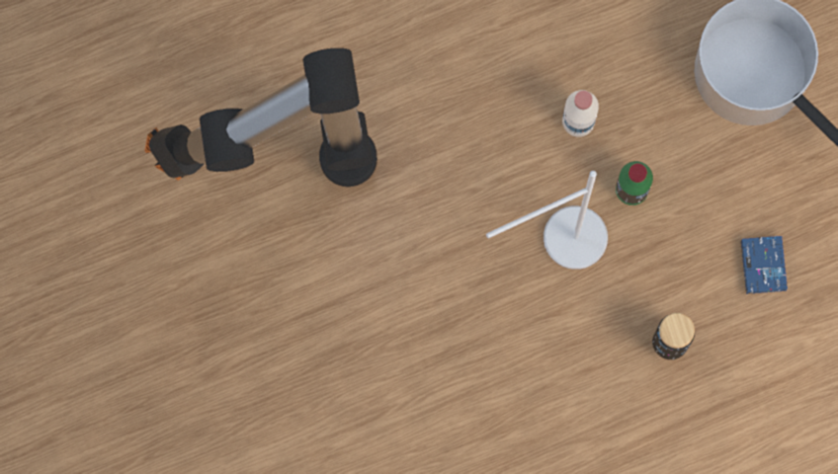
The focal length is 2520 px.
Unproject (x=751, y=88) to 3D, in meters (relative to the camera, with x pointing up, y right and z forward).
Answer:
(0.257, 0.574, 4.352)

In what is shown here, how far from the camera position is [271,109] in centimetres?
385.5

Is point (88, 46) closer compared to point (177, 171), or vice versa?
point (177, 171)

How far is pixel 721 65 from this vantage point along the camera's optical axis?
4361mm

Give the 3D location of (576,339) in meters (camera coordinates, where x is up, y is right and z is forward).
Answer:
(-0.173, 0.267, 4.267)

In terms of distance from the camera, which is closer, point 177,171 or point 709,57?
point 177,171

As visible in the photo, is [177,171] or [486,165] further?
[486,165]

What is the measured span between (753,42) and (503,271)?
59.3 cm

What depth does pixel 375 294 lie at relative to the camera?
4.284 m

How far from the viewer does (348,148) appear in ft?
13.588

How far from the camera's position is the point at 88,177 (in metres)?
4.329

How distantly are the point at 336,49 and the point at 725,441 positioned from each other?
3.248ft

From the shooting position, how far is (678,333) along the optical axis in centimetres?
414.0

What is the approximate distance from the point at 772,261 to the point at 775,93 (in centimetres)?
30.0

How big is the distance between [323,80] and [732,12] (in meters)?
0.875

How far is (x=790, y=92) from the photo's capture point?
14.274ft

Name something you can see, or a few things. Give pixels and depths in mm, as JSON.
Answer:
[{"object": "bottle", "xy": [580, 113], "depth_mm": 4224}, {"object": "box", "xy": [764, 265], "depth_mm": 4270}]

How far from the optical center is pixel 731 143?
4336 millimetres
